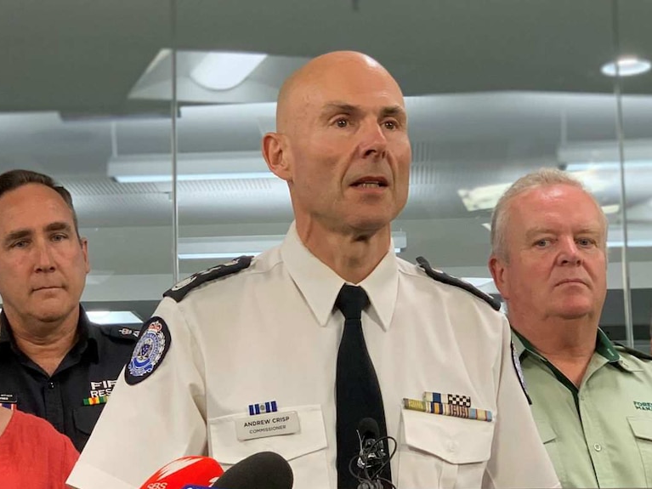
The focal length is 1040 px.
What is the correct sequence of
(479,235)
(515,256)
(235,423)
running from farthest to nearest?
(479,235) → (515,256) → (235,423)

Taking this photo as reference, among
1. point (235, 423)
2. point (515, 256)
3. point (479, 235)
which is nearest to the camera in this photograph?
point (235, 423)

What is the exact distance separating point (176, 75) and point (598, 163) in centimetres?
162

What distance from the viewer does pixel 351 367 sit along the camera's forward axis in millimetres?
1530

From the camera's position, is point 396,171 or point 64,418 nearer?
point 396,171

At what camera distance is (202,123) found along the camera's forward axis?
3878mm

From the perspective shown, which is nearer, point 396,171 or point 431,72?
point 396,171

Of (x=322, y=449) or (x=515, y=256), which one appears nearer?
(x=322, y=449)

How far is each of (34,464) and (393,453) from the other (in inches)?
30.7

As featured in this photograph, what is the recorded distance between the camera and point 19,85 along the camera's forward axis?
3924mm

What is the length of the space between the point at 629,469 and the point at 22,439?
3.78 ft

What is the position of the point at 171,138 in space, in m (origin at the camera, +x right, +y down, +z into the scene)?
(-0.57, -0.39, 3.84)

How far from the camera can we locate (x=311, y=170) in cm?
158

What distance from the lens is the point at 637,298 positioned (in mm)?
3764

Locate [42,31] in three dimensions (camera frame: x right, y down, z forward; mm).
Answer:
(-1076, -809, 3968)

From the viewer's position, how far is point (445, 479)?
1.53 m

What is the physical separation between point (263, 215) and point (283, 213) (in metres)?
0.07

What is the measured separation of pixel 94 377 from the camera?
7.84 feet

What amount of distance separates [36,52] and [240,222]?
1029 mm

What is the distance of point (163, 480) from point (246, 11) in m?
3.27

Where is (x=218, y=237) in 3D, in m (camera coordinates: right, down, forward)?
(-0.39, -0.02, 3.77)

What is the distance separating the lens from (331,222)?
5.21ft

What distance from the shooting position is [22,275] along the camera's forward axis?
2.44 meters
